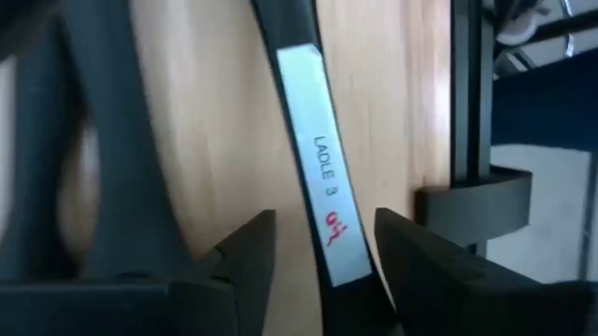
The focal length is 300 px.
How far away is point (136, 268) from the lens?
0.319 feet

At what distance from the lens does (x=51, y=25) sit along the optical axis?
88 mm

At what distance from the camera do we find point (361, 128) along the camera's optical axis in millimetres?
133

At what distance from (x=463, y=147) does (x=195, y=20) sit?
13.2 cm

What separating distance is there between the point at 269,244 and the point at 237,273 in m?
0.027

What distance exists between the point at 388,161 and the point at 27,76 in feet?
0.435

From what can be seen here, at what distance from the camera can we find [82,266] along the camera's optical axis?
102 mm

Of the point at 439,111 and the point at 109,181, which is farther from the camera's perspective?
the point at 439,111

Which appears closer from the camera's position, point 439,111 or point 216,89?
point 216,89

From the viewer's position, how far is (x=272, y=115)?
120mm

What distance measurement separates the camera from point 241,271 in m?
0.064

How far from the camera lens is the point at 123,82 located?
0.094 m

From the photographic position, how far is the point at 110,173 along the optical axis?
0.095 m

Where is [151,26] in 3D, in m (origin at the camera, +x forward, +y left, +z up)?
(0.102, 0.051, 0.049)

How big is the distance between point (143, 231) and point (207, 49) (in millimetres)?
67

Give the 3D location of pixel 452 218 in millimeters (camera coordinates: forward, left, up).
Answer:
(144, -73, -23)

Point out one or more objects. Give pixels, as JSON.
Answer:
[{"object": "labelled ladle handle", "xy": [322, 190]}]

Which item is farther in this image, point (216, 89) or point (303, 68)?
point (216, 89)
